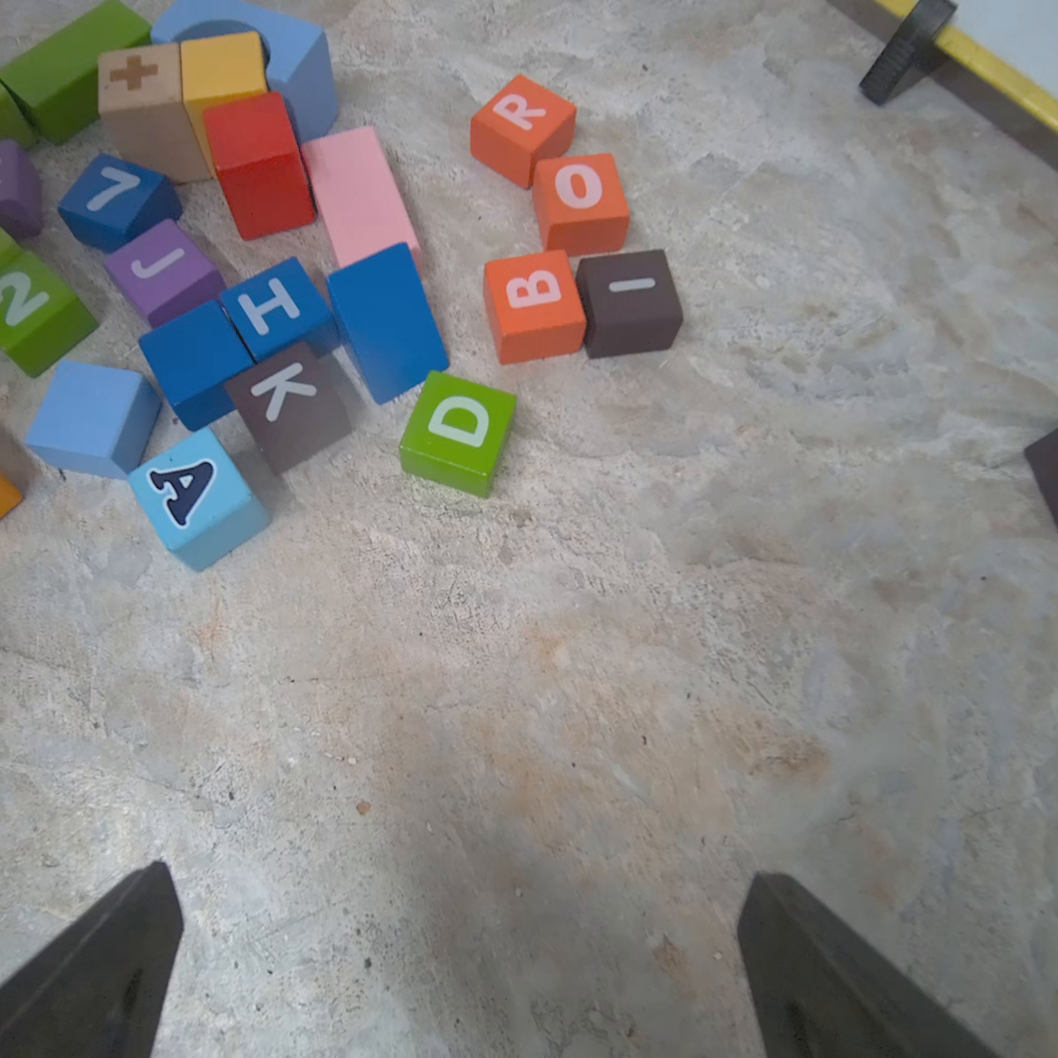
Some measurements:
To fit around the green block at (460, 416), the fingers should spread 0.031 meters.
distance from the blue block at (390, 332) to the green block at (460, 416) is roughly 0.039 meters
